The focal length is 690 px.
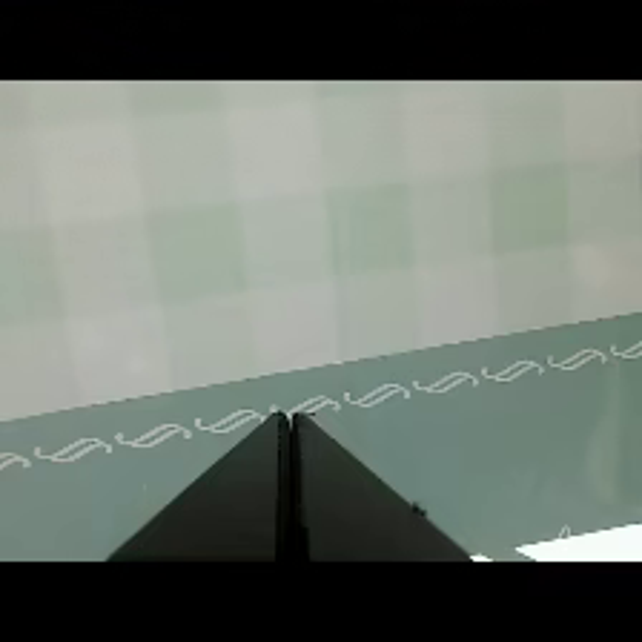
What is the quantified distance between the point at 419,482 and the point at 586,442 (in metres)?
0.091

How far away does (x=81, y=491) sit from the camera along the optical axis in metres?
0.305

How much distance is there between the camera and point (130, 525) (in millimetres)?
312

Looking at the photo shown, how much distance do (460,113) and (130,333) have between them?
0.578ft

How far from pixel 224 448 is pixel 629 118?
0.802 feet

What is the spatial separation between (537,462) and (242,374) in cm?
15.8

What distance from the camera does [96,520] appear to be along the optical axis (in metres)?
0.308

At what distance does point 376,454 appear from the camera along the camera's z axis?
33.0cm

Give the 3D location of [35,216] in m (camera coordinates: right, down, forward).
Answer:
(-0.108, -0.047, 0.281)

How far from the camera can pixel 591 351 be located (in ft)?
1.131

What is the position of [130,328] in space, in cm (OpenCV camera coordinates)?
(-7.3, -0.2, 29.7)

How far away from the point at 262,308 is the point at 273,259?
0.022 m

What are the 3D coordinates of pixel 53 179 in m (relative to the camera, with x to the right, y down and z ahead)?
(-0.100, -0.062, 0.280)

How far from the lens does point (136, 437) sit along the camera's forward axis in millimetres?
306

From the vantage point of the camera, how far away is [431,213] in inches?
12.42

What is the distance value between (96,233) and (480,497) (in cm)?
22.3

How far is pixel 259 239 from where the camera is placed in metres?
0.302

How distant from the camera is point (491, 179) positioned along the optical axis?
318 mm
